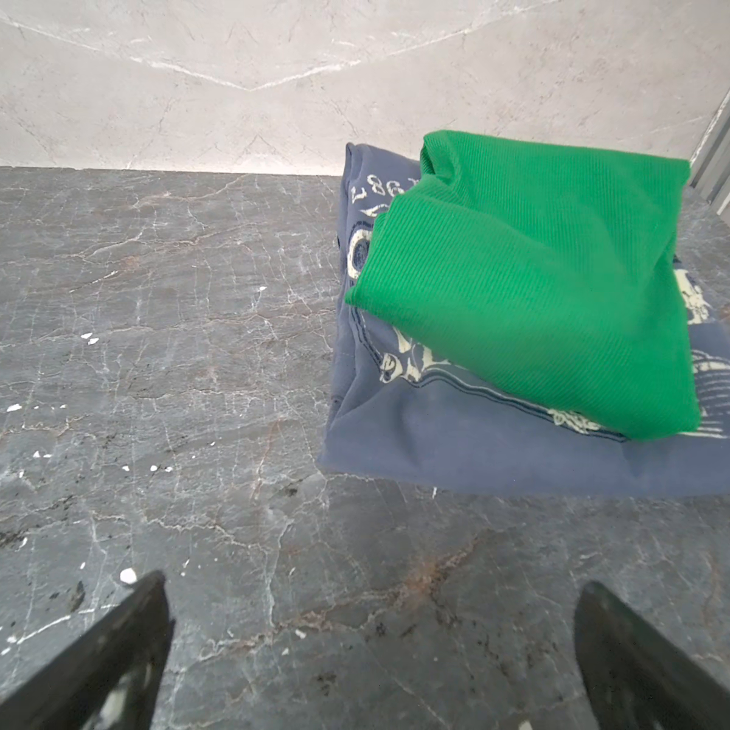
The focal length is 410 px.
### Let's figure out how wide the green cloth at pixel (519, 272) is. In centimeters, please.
I'd say 14.2 centimeters.

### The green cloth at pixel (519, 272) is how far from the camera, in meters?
Looks like 0.171 meters.

